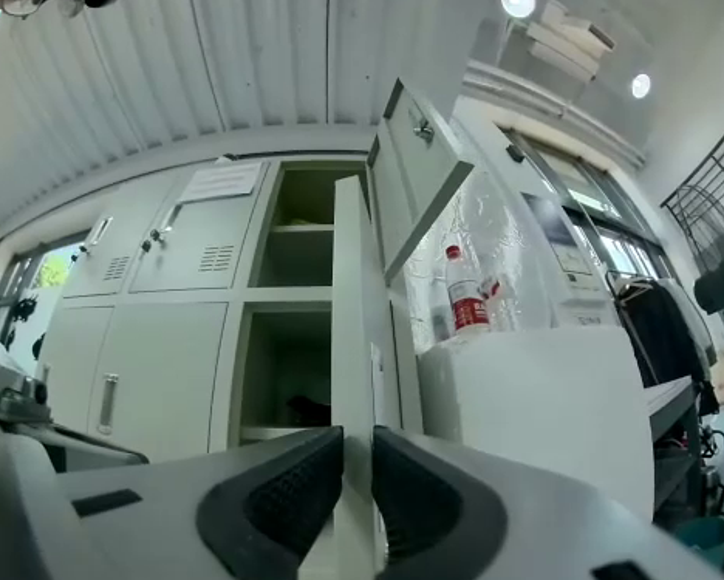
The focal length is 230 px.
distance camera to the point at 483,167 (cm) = 155.1
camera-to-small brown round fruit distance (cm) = not in frame
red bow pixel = not in view
